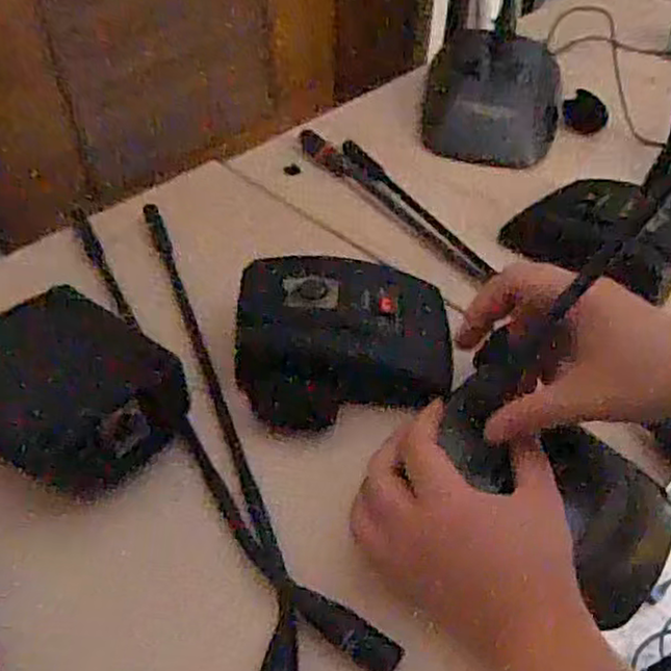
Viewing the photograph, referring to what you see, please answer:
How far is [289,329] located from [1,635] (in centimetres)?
22.4

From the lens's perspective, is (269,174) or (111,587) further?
(269,174)

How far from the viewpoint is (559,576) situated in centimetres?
31.7

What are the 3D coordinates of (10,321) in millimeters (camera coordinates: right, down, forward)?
(-187, -3, 455)

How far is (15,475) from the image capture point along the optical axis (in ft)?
1.326

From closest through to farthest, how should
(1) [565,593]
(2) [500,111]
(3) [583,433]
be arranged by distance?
(1) [565,593]
(3) [583,433]
(2) [500,111]

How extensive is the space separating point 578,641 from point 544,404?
0.383ft

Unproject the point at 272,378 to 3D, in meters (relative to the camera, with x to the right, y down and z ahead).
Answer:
(-0.036, 0.028, 0.438)

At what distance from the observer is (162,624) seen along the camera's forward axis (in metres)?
0.342

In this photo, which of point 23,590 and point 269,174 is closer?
point 23,590

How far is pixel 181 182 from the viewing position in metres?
0.619

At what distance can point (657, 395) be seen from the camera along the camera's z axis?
343 mm

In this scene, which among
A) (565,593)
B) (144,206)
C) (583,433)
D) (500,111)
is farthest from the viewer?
(500,111)

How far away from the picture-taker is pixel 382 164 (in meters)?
0.644

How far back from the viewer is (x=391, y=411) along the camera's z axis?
0.421m

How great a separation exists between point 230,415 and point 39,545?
124mm

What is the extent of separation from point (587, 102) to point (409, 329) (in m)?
0.374

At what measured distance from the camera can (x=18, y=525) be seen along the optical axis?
0.386 m

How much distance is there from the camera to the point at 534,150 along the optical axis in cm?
66.9

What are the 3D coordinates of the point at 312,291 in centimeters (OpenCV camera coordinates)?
(-1.2, -2.3, 45.5)

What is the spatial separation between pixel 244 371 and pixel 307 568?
0.438 ft

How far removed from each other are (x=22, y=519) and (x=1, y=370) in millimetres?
93

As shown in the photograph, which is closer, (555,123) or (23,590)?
(23,590)
